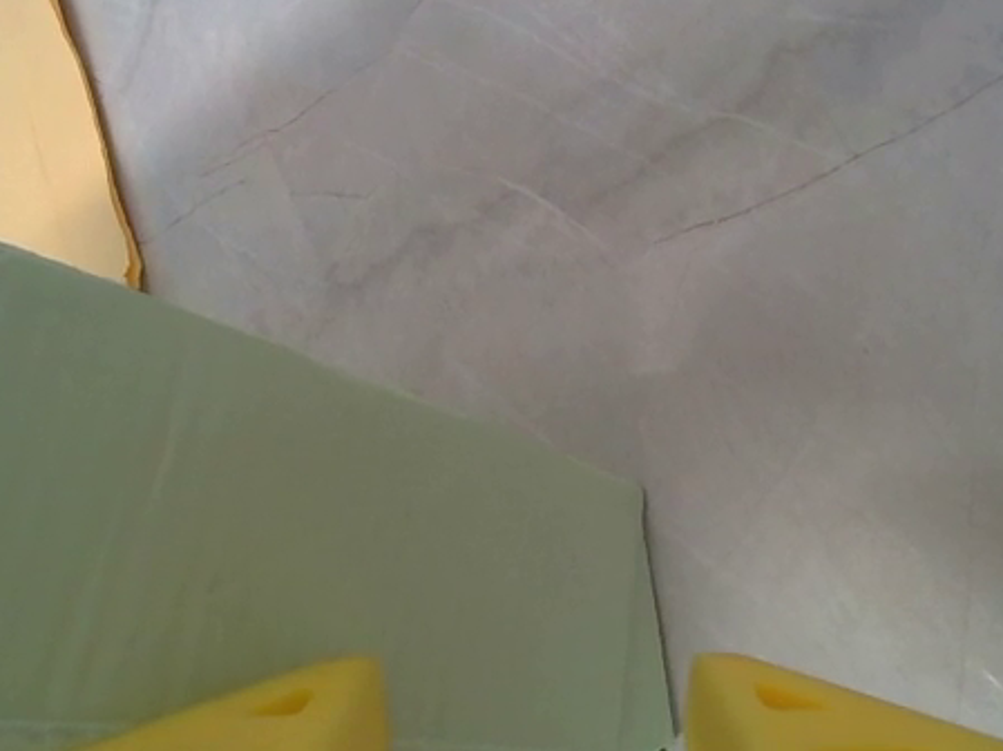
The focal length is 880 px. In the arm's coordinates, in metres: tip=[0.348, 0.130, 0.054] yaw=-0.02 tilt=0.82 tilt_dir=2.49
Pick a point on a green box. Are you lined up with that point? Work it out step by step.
Green box: pixel (215, 504)
Going straight down, the gripper lands at: (730, 609)
Gap right in the picture ≈ -0.017 m
Gap up in the picture ≈ 0.023 m
Picture right, in the arm's axes = (cos(yaw), sin(yaw)) = (cos(-0.02), sin(-0.02)) = (1.000, -0.020)
Picture up, in the arm's axes = (-sin(yaw), cos(yaw)) = (0.020, 1.000)
Move = gap right · picture right + gap up · picture up = -0.017 · (1.000, -0.020) + 0.023 · (0.020, 1.000) = (-0.017, 0.023) m
Goal = tip + move = (0.348, 0.130) + (-0.017, 0.023) = (0.331, 0.153) m
Length of the move = √((-0.017)² + 0.023²) = 0.029 m
Lined up (within 0.02 m)? 0.029 ≥ 0.02, so no
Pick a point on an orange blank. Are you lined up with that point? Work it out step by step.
Orange blank: pixel (25, 119)
Going straight down, the gripper lands at: (730, 609)
Gap right in the picture ≈ -0.250 m
Gap up in the picture ≈ 0.117 m
Picture right, in the arm's axes = (cos(yaw), sin(yaw)) = (cos(-0.02), sin(-0.02)) = (1.000, -0.020)
Picture up, in the arm's axes = (-sin(yaw), cos(yaw)) = (0.020, 1.000)
Move = gap right · picture right + gap up · picture up = -0.250 · (1.000, -0.020) + 0.117 · (0.020, 1.000) = (-0.248, 0.122) m
Goal = tip + move = (0.348, 0.130) + (-0.248, 0.122) = (0.100, 0.252) m
Length of the move = √((-0.248)² + 0.122²) = 0.276 m
Lined up (within 0.02 m)? 0.276 ≥ 0.02, so no
